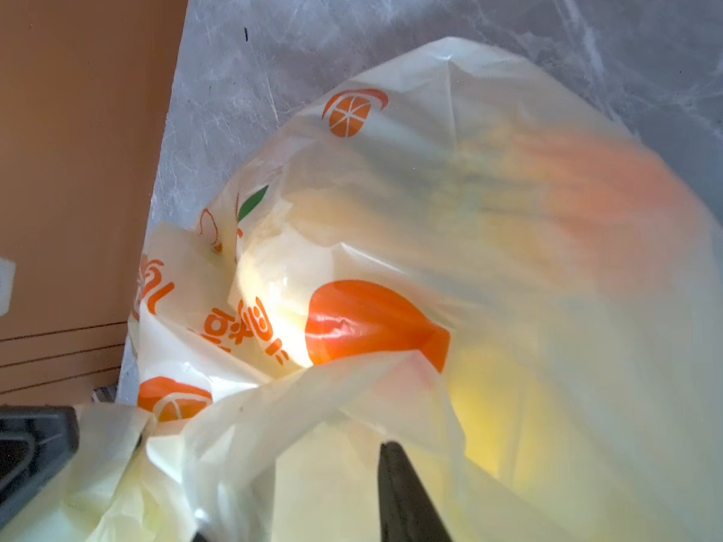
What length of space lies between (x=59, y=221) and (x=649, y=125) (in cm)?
54.4

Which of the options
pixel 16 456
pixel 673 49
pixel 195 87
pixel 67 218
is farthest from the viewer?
pixel 67 218

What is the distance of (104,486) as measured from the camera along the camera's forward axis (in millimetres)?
164

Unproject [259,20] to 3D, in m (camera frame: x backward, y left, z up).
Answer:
(-0.319, 0.086, 0.196)

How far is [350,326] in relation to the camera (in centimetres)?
12.9

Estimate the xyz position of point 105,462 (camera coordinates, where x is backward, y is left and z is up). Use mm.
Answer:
(-165, 104, -71)

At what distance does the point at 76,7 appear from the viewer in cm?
37.2

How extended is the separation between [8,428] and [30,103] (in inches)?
15.29

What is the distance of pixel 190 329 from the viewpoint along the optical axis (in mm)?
167

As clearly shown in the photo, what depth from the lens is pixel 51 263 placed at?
0.46 meters

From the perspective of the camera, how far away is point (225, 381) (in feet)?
0.50

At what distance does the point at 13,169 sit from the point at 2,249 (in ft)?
0.29

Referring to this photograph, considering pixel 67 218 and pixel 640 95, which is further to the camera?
pixel 67 218

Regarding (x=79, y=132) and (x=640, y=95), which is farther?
(x=79, y=132)

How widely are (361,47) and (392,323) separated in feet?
0.66

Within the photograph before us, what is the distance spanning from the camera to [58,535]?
6.38 inches

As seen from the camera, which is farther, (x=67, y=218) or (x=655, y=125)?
(x=67, y=218)

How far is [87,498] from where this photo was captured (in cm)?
16.4

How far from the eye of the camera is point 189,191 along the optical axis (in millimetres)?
399

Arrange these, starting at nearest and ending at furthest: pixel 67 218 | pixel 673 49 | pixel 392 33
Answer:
pixel 673 49 < pixel 392 33 < pixel 67 218

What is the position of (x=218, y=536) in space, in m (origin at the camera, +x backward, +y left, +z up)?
(-0.069, 0.024, -0.040)

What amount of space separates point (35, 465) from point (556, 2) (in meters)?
0.27

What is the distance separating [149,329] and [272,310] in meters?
0.06
